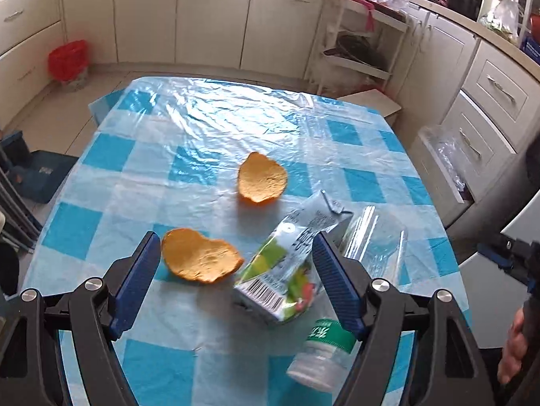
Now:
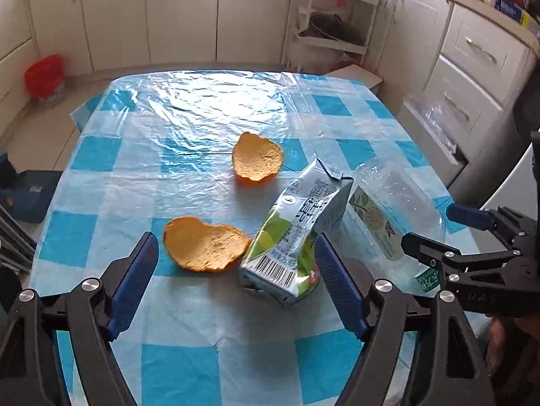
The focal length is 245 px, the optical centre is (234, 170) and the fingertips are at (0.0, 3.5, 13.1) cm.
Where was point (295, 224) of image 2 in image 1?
[290, 252]
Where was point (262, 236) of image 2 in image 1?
[258, 260]
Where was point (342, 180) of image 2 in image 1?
[341, 214]
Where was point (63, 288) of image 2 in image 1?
[62, 279]
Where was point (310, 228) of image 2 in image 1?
[304, 258]
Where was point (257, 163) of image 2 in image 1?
[261, 183]
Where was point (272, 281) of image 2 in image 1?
[261, 304]
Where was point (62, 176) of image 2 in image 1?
[73, 169]
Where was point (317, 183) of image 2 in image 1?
[318, 214]
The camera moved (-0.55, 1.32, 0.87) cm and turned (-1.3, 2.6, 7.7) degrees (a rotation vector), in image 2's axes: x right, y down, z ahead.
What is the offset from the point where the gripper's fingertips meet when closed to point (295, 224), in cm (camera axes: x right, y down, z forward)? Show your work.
Same point in image 1: (290, 252)
Lens distortion: too large to triangulate
Depth by eye ≈ 17.0 cm
Right of the camera ≈ 4.4 cm
Down from the camera ≈ 3.8 cm
Offset = (right, down, depth) - fingertips = (4.4, 3.8, 17.0) - (0.0, 3.5, 13.1) = (4.4, 0.3, 3.9) cm
Would the fingertips close on that exact spot? no
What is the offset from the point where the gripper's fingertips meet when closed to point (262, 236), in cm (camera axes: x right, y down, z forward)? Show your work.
Same point in image 1: (258, 260)
Lens distortion: too large to triangulate
Depth by eye ≈ 16.4 cm
Right of the camera = (x - centre x) × depth / focal length = (262 - 234) × 16.4 / 245 = 1.9 cm
Down from the camera = (y - centre y) × depth / focal length = (236 - 170) × 16.4 / 245 = 4.4 cm
Offset = (right, down, depth) - fingertips = (1.9, 4.4, 16.4) - (0.0, 3.5, 13.1) = (1.9, 0.9, 3.3) cm
Would the fingertips close on that exact spot? no
